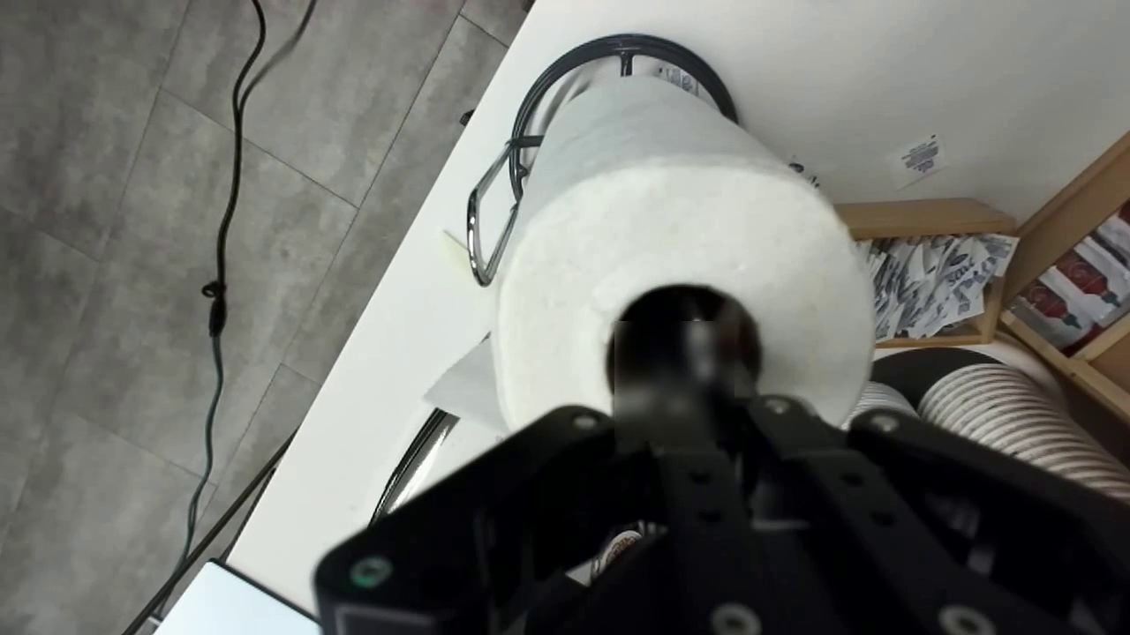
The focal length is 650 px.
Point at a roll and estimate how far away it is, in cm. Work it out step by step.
Position in the image: (573, 229)
Opposite edges: (505, 255), (856, 247)
Size in the image = sqrt((856 - 505)**2 + (255 - 247)**2) = 351 px
Real size ~ 8.8 cm
Depth = focal length * real size / size in the image = 650 * 8.8 / 351 = 16.3 cm
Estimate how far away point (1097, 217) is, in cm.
42.3
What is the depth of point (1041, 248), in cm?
44.8
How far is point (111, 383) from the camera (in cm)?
163.7
